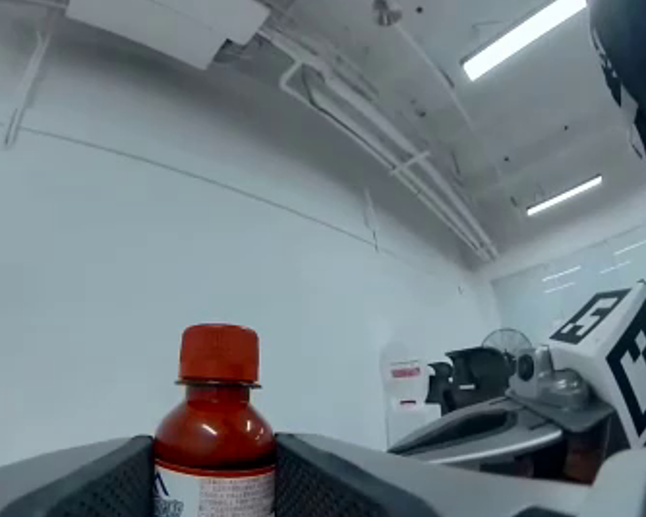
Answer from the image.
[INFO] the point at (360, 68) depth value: 2.54 meters.
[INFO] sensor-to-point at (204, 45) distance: 1.36 meters.
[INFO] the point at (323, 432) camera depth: 1.42 meters.
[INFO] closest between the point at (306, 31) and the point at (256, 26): The point at (256, 26).
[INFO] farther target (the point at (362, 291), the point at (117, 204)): The point at (362, 291).
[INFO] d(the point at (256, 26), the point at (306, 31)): 0.59 meters.
